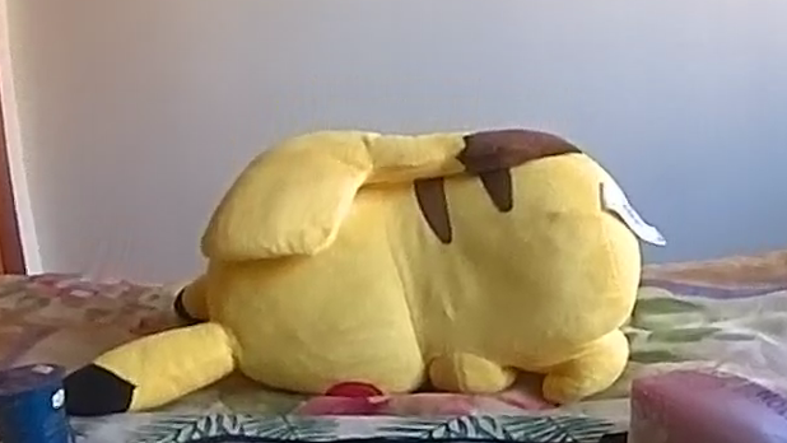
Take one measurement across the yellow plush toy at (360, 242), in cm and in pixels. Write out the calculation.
Actual size ~ 21.3 cm
Endpoints: (358, 133), (364, 381)
Apparent size = sqrt((364 - 358)**2 + (381 - 133)**2) = 248 px
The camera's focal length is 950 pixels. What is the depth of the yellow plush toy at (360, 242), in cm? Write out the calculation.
Depth = focal length * actual size / apparent size = 950 * 21.3 / 248 = 81.6 cm
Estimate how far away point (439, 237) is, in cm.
78.0
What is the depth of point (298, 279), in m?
0.761
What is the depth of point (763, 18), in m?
1.642
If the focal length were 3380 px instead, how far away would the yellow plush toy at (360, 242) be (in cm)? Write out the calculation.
Depth = focal length * actual size / apparent size = 3380 * 21.3 / 248 = 290.3 cm
